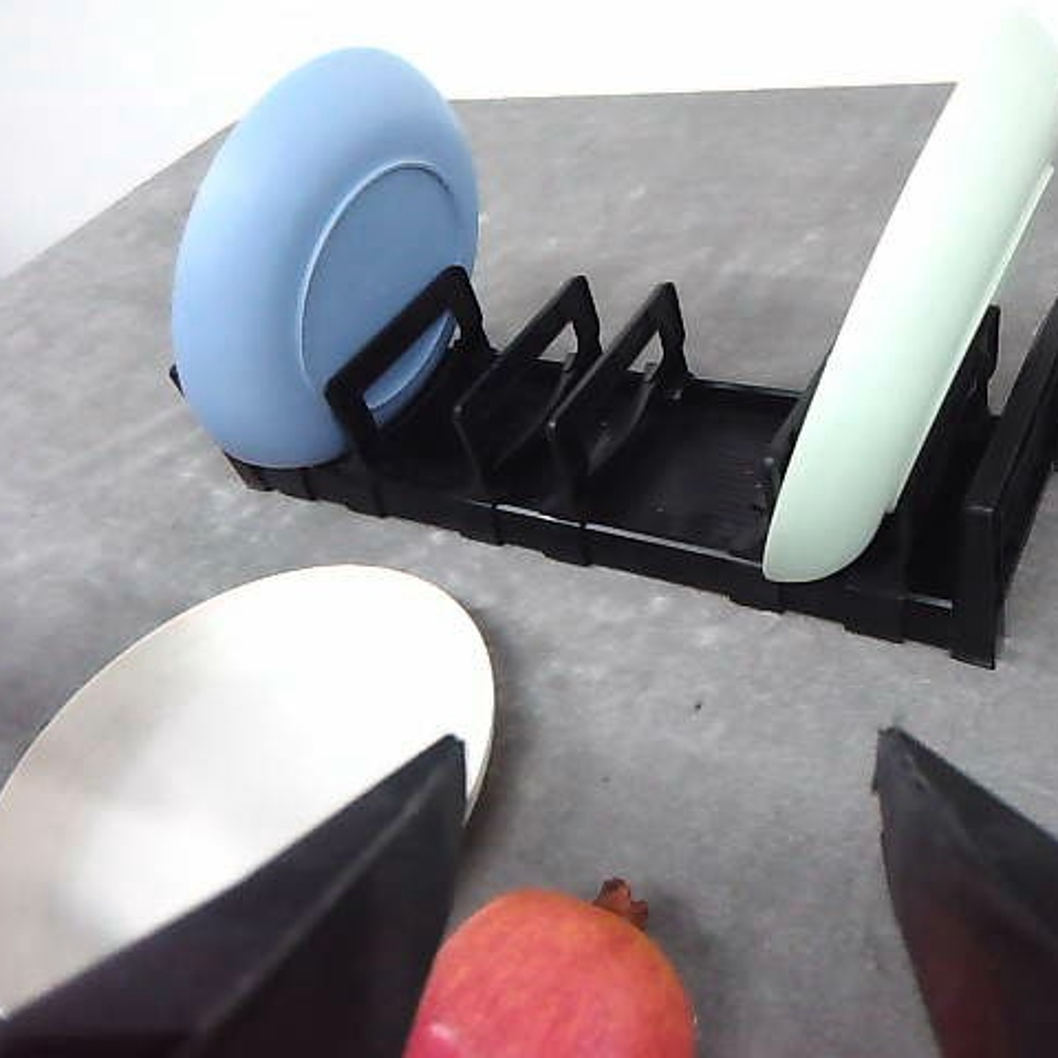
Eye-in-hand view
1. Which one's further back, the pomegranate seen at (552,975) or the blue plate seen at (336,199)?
blue plate
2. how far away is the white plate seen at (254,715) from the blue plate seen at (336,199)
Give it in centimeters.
21.5
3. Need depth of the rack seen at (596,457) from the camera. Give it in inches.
17.2
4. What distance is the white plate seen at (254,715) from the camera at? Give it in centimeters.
42.0
